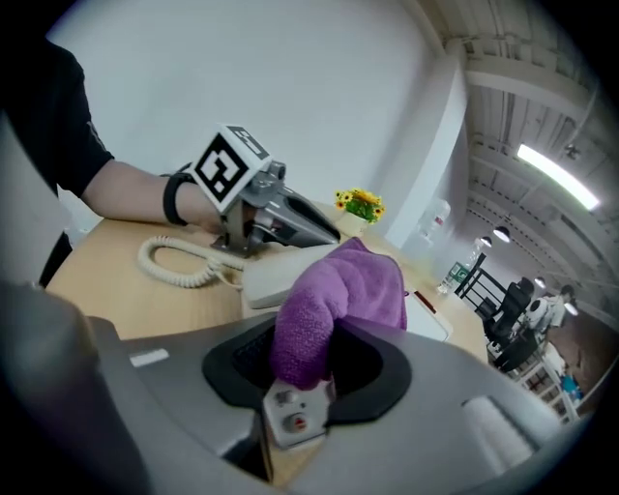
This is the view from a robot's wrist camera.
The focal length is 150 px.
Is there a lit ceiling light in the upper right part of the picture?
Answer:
Yes, there is.
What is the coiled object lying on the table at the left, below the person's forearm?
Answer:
It is a coiled, cream-coloured telephone cord.
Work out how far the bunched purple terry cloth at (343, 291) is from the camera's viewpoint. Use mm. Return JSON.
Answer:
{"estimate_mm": 103}
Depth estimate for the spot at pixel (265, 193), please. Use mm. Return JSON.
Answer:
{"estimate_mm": 156}
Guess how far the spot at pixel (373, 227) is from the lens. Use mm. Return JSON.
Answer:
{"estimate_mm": 1175}
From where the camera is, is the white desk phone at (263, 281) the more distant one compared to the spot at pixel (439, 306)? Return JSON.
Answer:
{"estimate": false}
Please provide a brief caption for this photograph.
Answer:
Gripper holding a purple cloth over a desk
